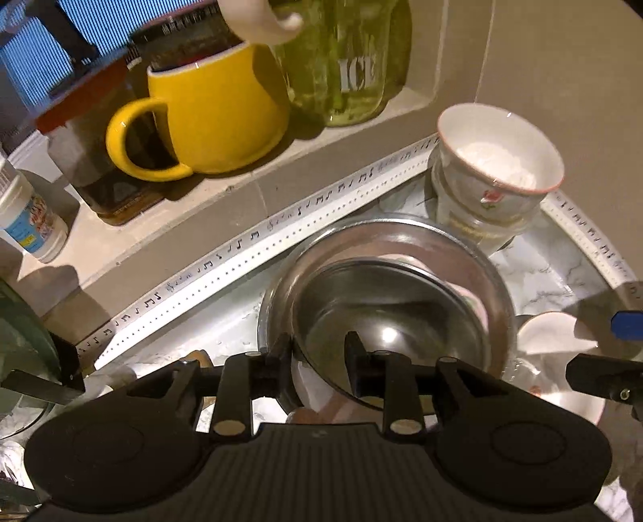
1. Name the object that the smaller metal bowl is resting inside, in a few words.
A larger metal bowl
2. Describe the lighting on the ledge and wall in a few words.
Bright, with distinct shadows
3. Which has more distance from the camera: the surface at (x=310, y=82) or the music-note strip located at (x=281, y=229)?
The music-note strip located at (x=281, y=229).
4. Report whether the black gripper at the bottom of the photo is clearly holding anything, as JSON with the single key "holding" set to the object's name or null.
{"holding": null}
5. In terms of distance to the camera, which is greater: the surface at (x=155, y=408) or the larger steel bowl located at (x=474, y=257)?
The larger steel bowl located at (x=474, y=257).
